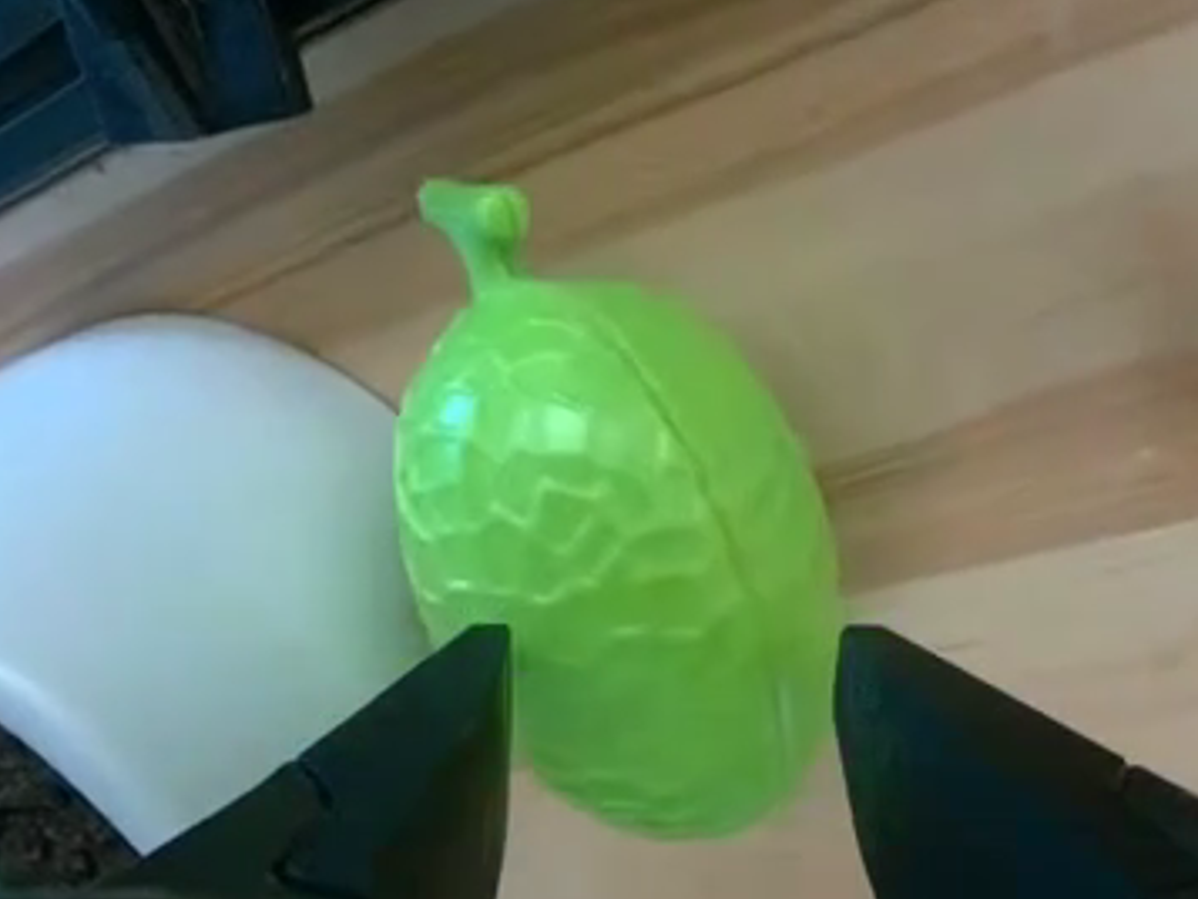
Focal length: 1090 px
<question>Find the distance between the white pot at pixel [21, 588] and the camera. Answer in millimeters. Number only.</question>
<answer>108</answer>
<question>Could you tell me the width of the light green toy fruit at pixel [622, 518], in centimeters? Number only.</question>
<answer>4.8</answer>
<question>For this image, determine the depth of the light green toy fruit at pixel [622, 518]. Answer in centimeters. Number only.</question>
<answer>11.1</answer>
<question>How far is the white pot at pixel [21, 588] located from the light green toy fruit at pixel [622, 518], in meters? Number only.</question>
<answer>0.060</answer>
